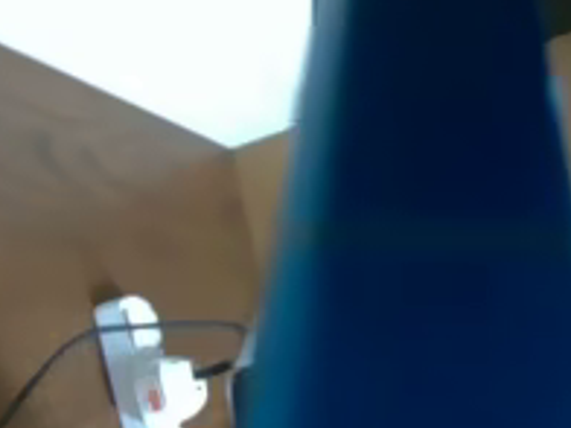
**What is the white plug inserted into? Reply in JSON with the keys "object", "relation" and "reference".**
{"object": "white plug", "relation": "in", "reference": "white socket"}

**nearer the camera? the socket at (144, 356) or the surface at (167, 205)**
The socket at (144, 356).

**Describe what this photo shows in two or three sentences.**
A large, blurry dark blue shape fills much of the right side of the view, very near the camera. Behind it are brown surfaces that meet at a corner, with a very bright white area above them. At the lower left, a white plug is in a white socket, and a dark cable runs across it.

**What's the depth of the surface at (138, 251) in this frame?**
89.1 cm.

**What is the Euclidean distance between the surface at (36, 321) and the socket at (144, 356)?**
10.1 cm.

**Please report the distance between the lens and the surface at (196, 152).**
111.7 cm.

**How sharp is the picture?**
The picture is blurry overall, with soft edges throughout.

